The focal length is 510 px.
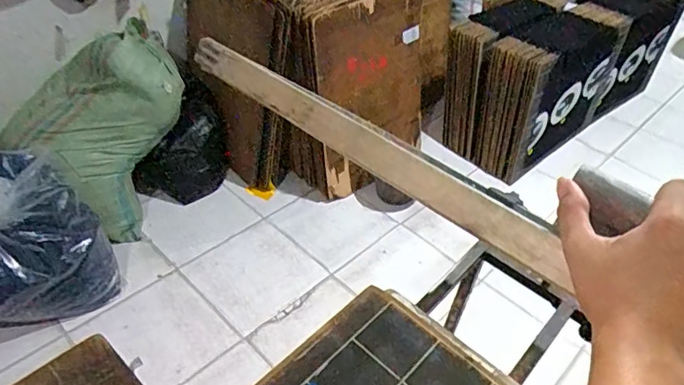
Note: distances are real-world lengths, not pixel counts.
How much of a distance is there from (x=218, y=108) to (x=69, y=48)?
1.863ft

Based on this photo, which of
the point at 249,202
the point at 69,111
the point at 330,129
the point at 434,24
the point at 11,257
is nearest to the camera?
the point at 330,129

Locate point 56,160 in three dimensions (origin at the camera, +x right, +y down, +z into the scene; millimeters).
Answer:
(-941, -105, 1702)

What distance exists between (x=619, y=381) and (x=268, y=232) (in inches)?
73.42

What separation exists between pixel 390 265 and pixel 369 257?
0.085m

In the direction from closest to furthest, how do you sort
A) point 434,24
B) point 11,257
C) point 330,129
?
1. point 330,129
2. point 11,257
3. point 434,24

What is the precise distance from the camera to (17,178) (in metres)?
1.498

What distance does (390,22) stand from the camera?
2092 millimetres

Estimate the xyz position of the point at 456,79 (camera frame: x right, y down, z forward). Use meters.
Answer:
(0.559, -0.552, 2.501)

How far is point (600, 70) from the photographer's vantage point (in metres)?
2.599

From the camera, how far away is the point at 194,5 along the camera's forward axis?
2.127m

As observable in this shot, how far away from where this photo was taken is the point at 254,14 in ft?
6.869

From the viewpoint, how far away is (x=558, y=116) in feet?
8.241

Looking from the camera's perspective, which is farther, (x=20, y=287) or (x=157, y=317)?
(x=157, y=317)

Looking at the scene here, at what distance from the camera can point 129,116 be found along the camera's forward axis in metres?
1.722

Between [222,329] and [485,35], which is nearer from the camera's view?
[222,329]

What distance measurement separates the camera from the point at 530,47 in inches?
83.77

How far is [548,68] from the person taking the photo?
215.3 cm

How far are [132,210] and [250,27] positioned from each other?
0.907 m

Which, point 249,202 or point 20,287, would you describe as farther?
point 249,202

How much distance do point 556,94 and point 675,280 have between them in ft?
7.276

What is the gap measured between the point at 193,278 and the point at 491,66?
152.1 cm

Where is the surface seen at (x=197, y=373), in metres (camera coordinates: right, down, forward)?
(-0.442, 0.552, 1.587)
